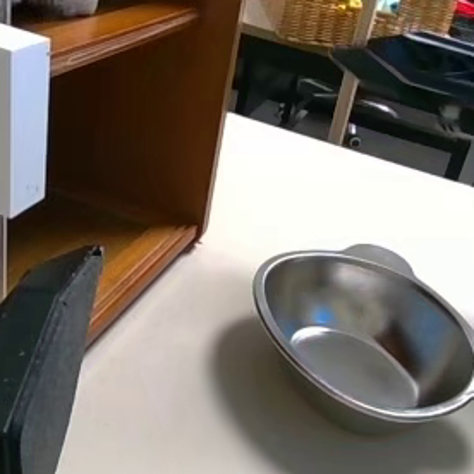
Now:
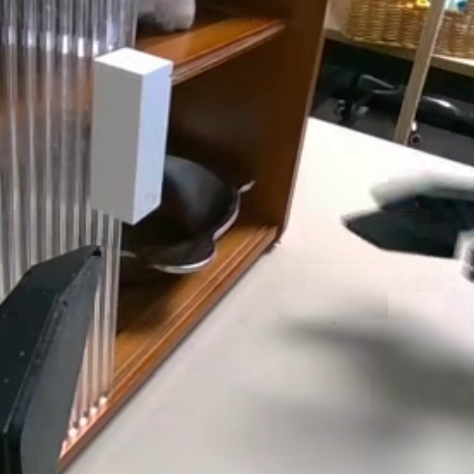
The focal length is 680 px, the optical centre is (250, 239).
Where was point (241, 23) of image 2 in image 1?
[149, 10]
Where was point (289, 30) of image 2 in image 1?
[203, 19]
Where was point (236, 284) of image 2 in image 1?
[153, 285]
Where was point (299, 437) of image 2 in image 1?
[213, 445]
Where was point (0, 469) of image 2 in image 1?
on the gripper
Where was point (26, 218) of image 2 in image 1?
out of view
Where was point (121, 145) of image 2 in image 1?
out of view
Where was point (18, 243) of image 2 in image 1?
out of view
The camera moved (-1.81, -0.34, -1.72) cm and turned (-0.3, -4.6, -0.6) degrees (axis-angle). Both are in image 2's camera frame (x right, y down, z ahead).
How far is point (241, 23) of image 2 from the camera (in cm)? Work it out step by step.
Match in image 1: (149, 10)
Lens distortion: small
Corrected for the turn = (149, 10) rotated by (0.3, 4.6, 0.6) degrees = (207, 7)
Parallax in x = 207 - 241 = -34 px
Pixels from centre = 207 - 250 = -43 px
Depth = (focal length * move right - pixels from centre * move ahead) / parallax = (680 * (-1.81) - (-43) * (-1.72)) / (-34) = (-1230.8 - 73.96) / (-34) = -1304.76 / (-34) = 38.4 cm
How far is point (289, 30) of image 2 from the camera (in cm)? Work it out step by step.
Match in image 1: (203, 19)
Lens distortion: small
Corrected for the turn = (203, 19) rotated by (0.3, 4.6, 0.6) degrees = (260, 15)
Parallax in x = 260 - 289 = -29 px
Pixels from centre = 260 - 250 = 10 px
Depth = (focal length * move right - pixels from centre * move ahead) / parallax = (680 * (-1.81) - 10 * (-1.72)) / (-29) = (-1230.8 - (-17.2)) / (-29) = -1213.6 / (-29) = 41.8 cm
